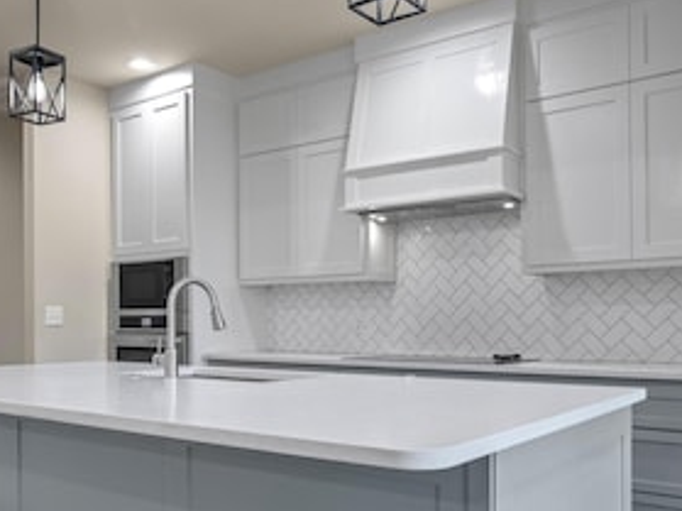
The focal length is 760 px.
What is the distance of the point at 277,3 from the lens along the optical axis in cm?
393

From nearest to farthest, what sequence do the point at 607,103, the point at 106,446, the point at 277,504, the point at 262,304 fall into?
the point at 277,504 < the point at 106,446 < the point at 607,103 < the point at 262,304

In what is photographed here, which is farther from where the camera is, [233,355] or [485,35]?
[233,355]

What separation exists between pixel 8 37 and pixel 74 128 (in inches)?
30.7

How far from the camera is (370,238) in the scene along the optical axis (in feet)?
14.3

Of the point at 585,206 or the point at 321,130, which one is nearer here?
the point at 585,206

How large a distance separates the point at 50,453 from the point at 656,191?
2705 millimetres

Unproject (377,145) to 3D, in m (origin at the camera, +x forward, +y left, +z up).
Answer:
(4.19, -0.19, 0.58)

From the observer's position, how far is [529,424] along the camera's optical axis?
134cm

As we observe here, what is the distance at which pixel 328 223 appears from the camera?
14.8ft

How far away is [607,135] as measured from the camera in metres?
3.57

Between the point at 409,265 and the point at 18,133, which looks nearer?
the point at 409,265

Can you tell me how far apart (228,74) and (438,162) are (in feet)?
5.78

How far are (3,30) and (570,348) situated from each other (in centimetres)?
347

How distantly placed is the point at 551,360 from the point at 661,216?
0.91m

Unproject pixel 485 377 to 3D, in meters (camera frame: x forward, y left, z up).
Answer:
(3.47, -0.65, -0.56)

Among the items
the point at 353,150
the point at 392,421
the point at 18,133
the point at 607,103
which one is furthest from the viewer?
the point at 18,133

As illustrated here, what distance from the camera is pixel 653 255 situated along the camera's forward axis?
3411 millimetres

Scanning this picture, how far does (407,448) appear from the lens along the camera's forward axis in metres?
1.09

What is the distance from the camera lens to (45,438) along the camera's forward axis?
2.18 meters

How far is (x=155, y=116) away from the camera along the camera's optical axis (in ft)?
16.2

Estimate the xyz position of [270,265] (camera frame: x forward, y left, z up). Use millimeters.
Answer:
(4770, 449, -71)

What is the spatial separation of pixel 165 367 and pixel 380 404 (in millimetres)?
1196
